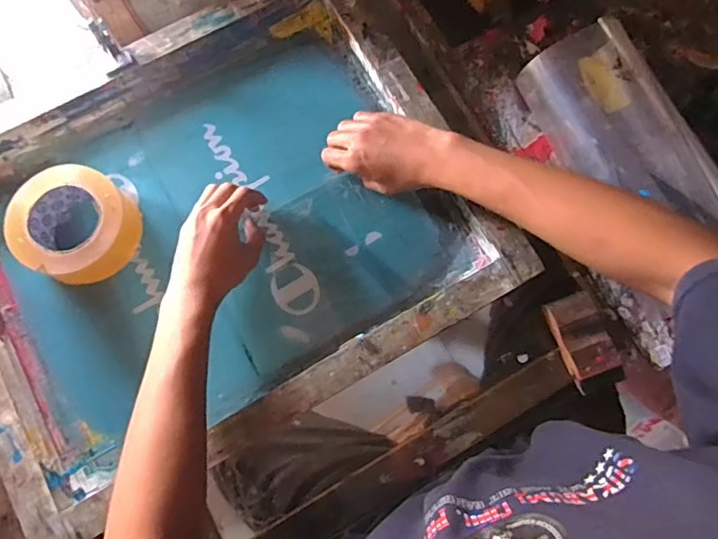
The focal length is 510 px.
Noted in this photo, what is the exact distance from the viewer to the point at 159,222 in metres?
0.612

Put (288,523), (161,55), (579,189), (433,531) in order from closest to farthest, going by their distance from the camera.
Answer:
(433,531) < (579,189) < (288,523) < (161,55)

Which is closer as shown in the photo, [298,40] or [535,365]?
[535,365]

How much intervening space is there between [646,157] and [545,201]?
0.231 metres

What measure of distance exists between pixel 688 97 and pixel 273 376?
0.597m

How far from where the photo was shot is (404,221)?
0.597 m

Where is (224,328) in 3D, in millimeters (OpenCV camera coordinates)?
(-149, 66, 575)

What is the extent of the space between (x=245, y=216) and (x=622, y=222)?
392mm

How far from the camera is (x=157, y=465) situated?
0.408m

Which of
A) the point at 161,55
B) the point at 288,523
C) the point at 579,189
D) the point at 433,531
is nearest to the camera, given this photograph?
the point at 433,531

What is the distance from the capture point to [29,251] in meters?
0.545

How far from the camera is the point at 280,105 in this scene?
0.641 metres

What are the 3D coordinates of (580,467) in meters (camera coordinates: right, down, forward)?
(0.165, 0.147, 0.374)

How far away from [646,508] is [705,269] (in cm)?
18.5

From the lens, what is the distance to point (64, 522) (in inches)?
19.56

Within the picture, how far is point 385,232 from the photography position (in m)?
0.595

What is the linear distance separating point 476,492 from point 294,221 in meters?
0.354

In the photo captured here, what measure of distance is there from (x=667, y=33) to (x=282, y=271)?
57.2cm

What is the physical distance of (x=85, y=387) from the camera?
22.54 inches

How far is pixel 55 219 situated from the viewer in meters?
0.602

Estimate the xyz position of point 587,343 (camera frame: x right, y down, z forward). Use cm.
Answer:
(24.1, 7.8, 53.0)

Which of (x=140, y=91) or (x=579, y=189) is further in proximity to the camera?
(x=140, y=91)

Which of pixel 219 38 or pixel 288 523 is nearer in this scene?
pixel 288 523
